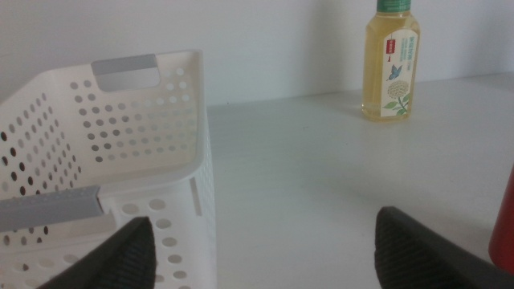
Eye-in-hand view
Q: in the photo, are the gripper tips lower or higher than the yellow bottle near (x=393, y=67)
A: lower
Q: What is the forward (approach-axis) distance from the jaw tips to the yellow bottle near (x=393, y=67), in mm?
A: 362 millimetres
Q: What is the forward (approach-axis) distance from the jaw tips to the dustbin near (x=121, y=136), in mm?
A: 330 millimetres
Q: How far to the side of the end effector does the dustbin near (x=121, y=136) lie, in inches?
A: 6.8 inches to the left
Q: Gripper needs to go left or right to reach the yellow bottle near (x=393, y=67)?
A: right
